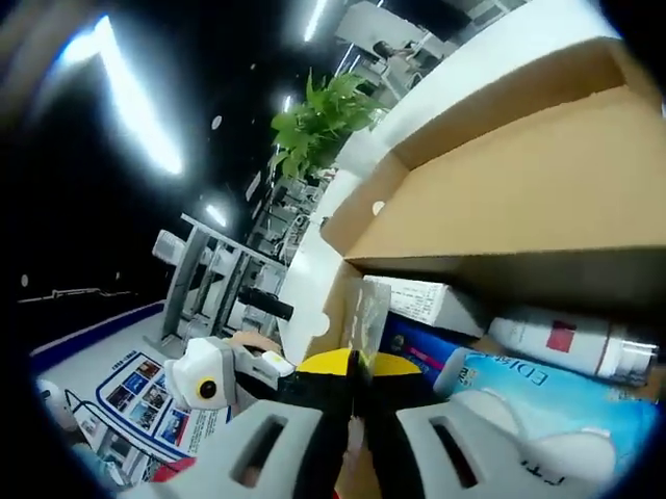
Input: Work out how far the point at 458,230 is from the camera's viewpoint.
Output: approximately 0.103 metres
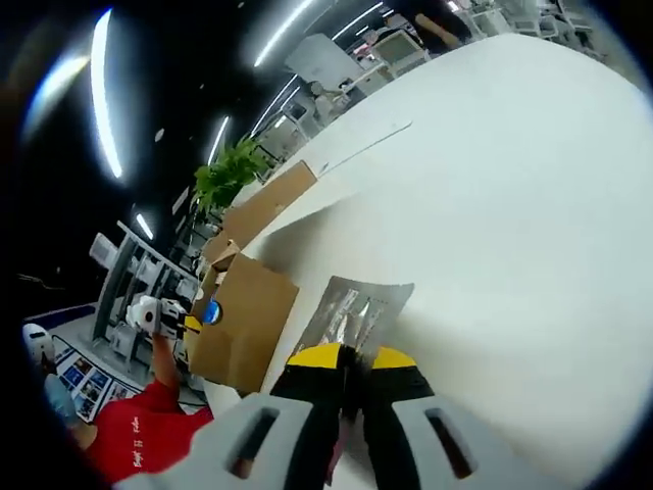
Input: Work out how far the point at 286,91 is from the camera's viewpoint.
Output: approximately 4.139 metres
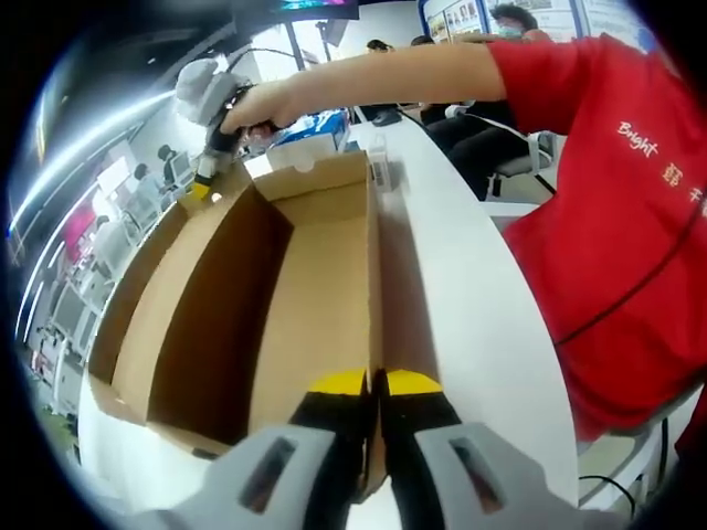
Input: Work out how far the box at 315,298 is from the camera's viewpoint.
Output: approximately 0.225 metres
